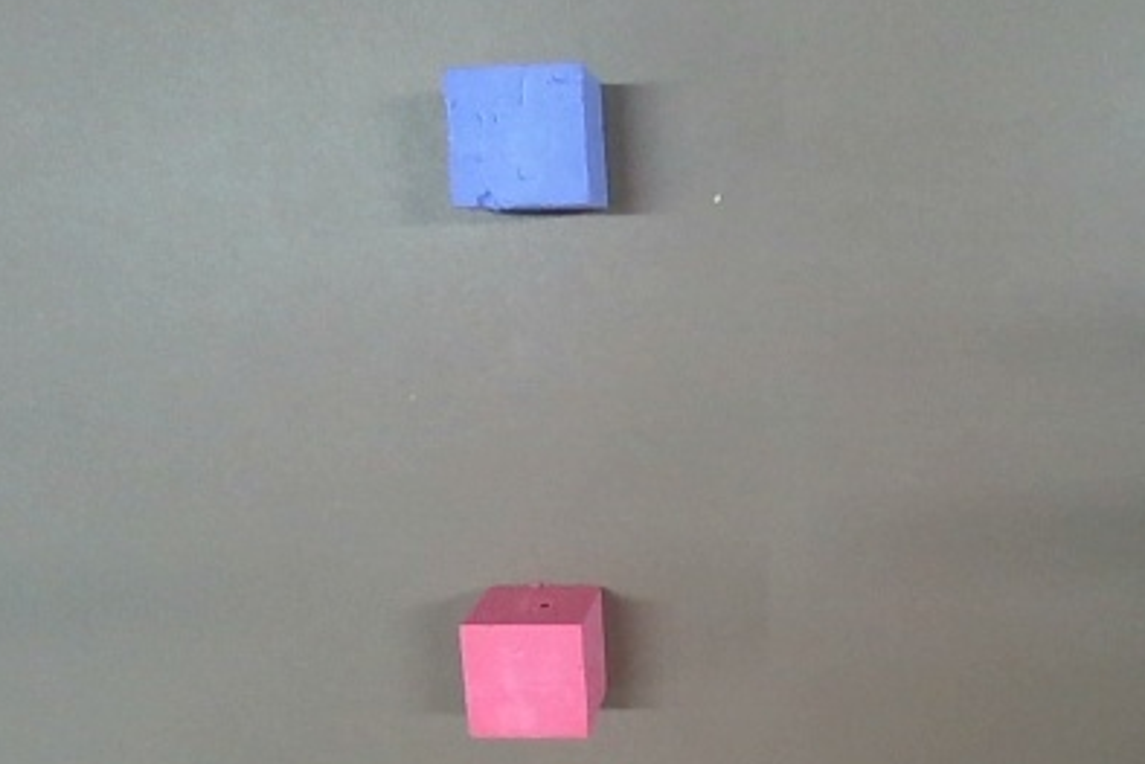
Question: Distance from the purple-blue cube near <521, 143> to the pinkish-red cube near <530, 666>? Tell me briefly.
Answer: Close to 24.0 cm.

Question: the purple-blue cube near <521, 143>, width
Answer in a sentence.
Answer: I'd estimate 6.6 cm.

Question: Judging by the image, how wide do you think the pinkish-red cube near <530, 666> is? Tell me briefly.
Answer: Approximately 7.7 cm.

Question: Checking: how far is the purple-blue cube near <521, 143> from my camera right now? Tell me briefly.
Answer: Approximately 48.5 cm.

